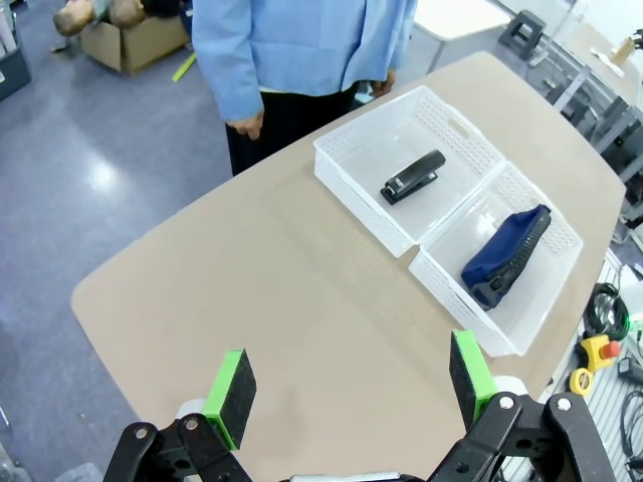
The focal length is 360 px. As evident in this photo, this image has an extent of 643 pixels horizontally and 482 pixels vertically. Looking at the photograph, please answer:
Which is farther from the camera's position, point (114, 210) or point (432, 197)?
point (114, 210)

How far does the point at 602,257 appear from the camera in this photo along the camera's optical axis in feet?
2.13

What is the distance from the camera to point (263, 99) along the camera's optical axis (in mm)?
754

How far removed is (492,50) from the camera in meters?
2.74

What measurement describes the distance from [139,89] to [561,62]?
391.1 centimetres

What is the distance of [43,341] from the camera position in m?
1.15

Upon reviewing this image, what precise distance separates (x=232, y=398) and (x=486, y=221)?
60.4cm

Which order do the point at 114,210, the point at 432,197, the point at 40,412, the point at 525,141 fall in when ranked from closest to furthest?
1. the point at 432,197
2. the point at 525,141
3. the point at 40,412
4. the point at 114,210

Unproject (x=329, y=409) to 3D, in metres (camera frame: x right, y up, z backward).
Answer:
(0.007, -0.207, -0.435)

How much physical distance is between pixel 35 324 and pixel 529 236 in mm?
1701

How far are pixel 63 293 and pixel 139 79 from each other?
132.0 cm

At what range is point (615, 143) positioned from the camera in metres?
2.18

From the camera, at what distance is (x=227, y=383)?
112 millimetres

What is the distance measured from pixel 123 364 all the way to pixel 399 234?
0.41 m

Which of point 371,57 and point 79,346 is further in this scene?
point 79,346

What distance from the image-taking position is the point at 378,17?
59.5 centimetres

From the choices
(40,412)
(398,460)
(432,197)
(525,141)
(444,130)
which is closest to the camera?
(398,460)

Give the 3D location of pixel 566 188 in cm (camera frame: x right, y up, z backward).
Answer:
(56.6, 13.7, -71.5)

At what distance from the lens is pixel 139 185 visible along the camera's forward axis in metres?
1.53

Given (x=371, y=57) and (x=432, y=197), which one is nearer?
(x=432, y=197)

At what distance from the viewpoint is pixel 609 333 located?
2.289 ft

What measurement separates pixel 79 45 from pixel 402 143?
2641 mm

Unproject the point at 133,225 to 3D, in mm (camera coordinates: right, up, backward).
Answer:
(-833, 94, -1444)
